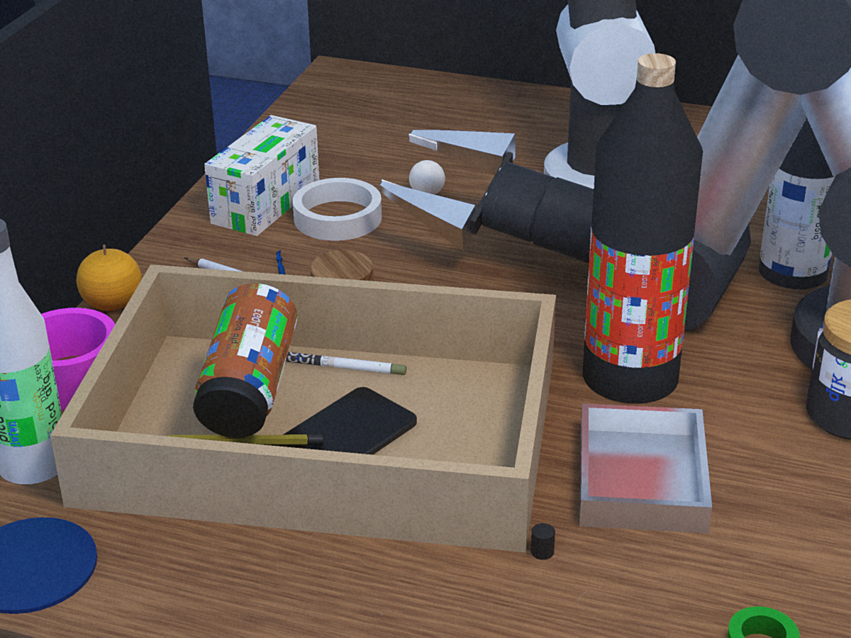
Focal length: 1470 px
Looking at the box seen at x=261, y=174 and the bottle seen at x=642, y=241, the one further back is the box.
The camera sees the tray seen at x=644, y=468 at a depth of 1.24 meters.
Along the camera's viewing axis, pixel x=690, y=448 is 1.26 meters out.
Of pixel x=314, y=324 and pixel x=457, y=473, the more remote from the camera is pixel x=314, y=324.
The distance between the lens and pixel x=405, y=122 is 1.79 meters.
